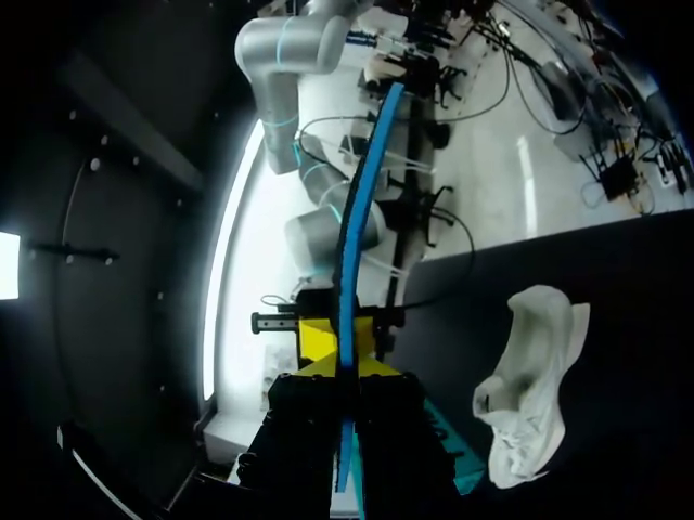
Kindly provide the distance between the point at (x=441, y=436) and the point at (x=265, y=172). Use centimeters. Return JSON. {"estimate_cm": 361}
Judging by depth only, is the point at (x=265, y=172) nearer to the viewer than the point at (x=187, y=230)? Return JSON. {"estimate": false}
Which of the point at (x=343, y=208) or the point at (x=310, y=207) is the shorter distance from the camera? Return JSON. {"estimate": "point at (x=343, y=208)"}
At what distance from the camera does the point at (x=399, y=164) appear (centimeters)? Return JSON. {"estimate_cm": 299}
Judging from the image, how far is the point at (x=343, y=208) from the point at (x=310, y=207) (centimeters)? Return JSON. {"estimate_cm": 289}
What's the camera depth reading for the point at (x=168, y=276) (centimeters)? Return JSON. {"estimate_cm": 242}
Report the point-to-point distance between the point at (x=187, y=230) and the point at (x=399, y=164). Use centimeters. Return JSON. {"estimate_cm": 317}
